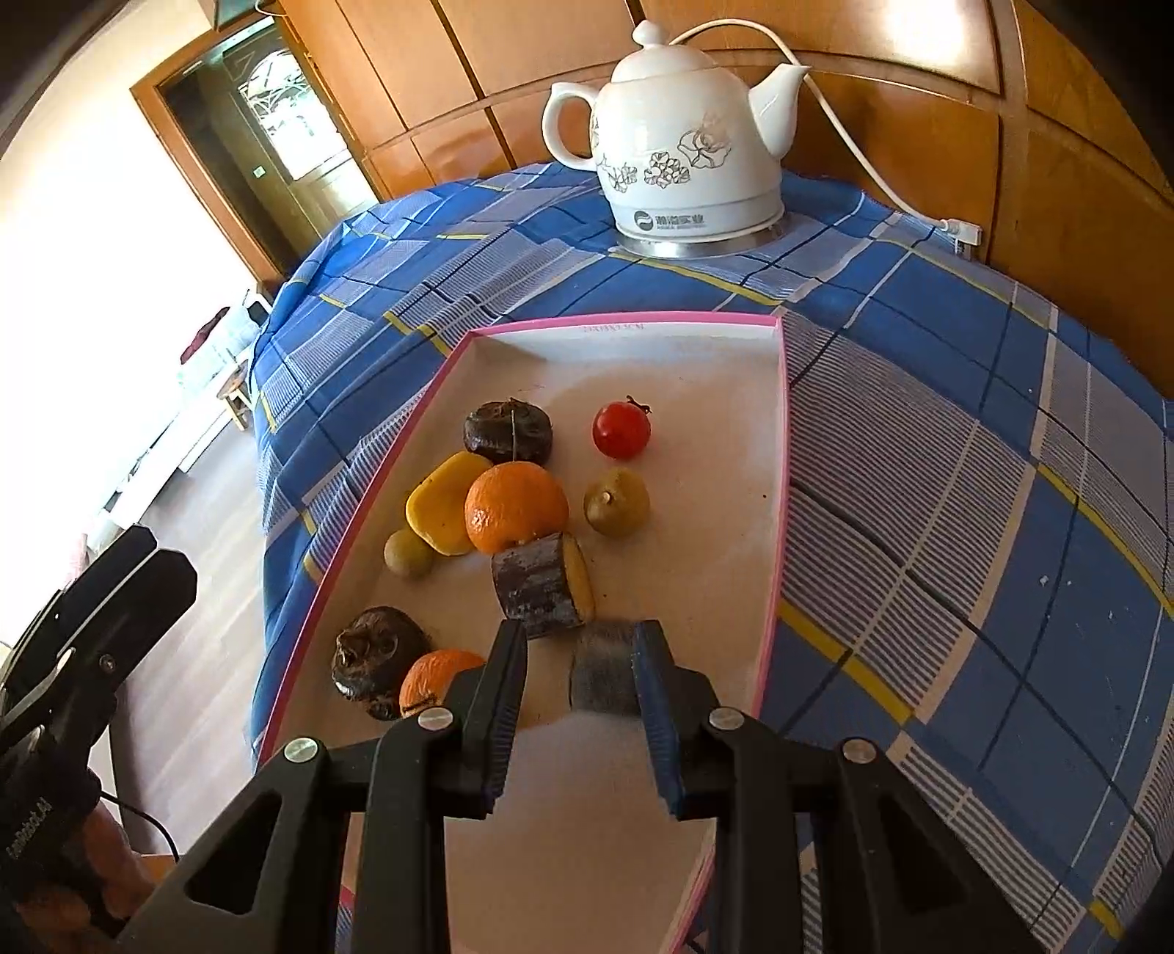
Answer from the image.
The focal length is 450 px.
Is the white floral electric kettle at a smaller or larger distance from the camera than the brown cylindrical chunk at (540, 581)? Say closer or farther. Farther
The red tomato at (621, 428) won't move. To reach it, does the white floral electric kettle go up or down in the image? Down
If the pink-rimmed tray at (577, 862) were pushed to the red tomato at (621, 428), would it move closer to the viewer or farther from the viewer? Farther
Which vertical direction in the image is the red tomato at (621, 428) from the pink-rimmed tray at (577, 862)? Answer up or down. Up
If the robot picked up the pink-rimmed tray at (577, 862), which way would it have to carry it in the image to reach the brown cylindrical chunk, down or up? Up
